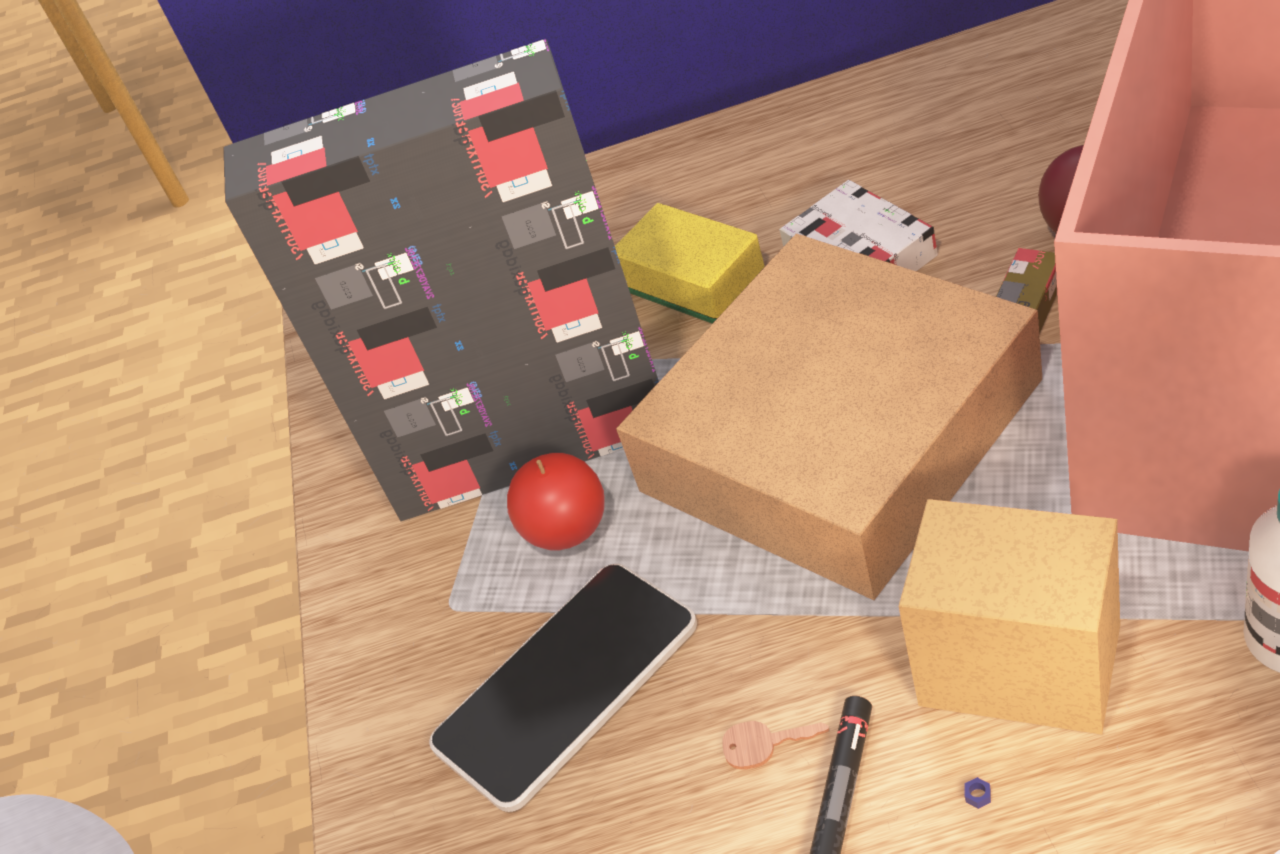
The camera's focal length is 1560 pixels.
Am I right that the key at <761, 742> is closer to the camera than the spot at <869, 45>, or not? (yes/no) yes
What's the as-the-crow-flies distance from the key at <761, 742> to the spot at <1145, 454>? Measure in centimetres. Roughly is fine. 26 cm
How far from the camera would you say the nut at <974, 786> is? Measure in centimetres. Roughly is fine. 81 cm
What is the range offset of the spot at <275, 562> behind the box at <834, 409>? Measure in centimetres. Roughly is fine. 96 cm
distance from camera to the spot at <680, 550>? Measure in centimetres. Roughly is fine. 96 cm
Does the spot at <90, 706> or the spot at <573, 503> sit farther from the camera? the spot at <90, 706>
